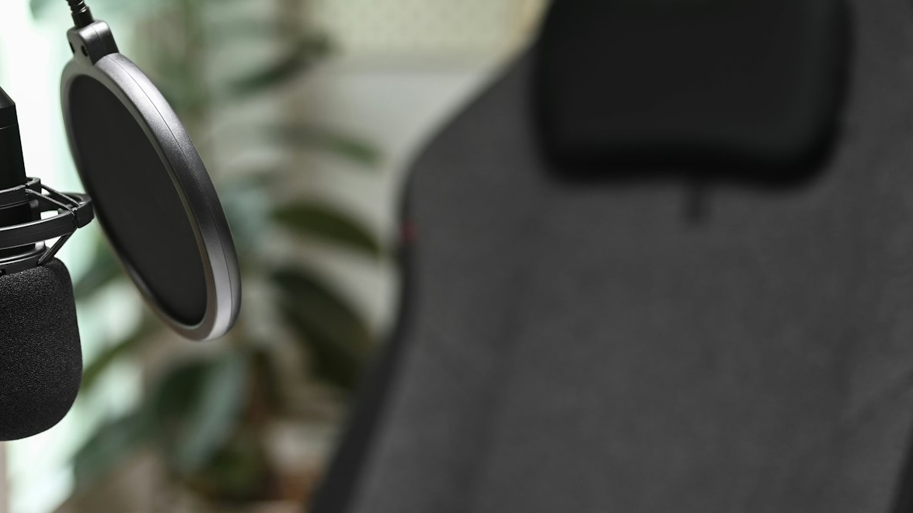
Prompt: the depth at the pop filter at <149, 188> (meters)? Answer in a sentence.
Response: The pop filter at <149, 188> has a depth from the camera of 1.00 meters.

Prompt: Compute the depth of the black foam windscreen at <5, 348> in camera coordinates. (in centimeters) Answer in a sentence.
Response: The black foam windscreen at <5, 348> is at a depth of 96 centimeters.

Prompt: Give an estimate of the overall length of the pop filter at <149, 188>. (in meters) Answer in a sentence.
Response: The longest measurement of the pop filter at <149, 188> is around 0.16 meters.

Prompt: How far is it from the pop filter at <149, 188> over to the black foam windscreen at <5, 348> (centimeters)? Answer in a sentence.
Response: The pop filter at <149, 188> and the black foam windscreen at <5, 348> sit about 11 centimeters from each other.

